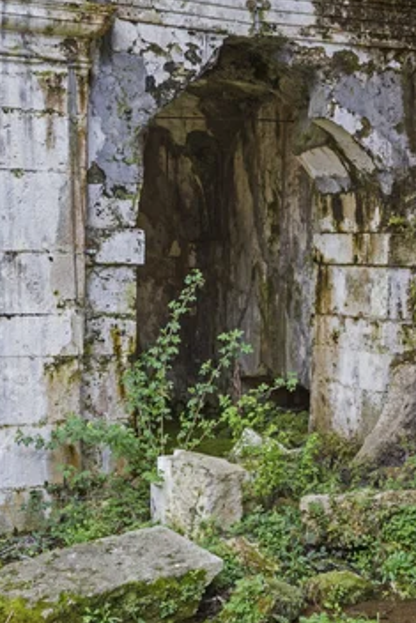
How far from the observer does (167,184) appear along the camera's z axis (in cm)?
886

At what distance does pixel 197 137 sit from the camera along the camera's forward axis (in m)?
8.76

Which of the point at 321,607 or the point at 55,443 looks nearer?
the point at 321,607

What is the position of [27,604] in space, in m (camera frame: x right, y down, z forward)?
(-0.72, 1.18, 3.79)

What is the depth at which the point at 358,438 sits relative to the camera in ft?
21.1

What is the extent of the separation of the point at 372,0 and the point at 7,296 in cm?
296

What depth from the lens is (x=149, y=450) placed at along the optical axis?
5.21m

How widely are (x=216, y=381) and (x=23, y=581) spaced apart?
4873 mm

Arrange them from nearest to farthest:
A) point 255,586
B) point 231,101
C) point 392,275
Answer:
1. point 255,586
2. point 392,275
3. point 231,101

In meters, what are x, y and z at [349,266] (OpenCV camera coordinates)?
(1.00, -0.32, 6.54)

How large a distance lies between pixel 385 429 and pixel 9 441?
2352mm

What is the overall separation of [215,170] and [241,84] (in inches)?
75.5

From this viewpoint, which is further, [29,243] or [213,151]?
[213,151]

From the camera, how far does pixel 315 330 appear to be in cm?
694

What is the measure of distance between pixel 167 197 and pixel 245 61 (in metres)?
2.67

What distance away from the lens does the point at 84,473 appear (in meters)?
5.08

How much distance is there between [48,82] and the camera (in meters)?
5.06

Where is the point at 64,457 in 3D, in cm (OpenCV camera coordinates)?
(-79, 81, 519)

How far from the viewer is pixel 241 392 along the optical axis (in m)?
8.32

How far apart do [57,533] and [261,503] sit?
1.08 metres

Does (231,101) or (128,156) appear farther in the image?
(231,101)

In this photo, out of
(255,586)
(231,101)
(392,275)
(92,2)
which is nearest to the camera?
(255,586)

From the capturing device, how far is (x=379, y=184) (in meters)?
6.11
